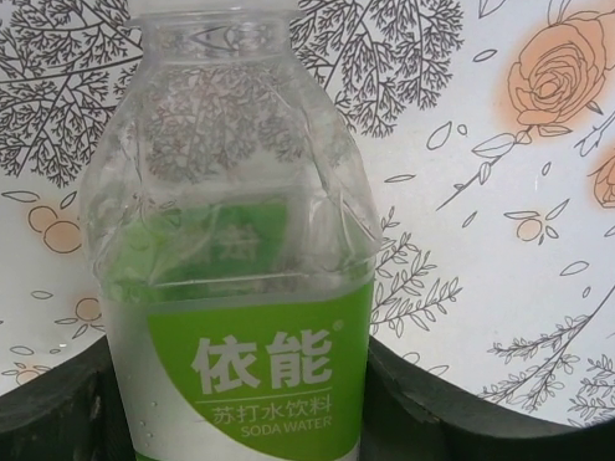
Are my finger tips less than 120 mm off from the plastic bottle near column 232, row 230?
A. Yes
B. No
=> A
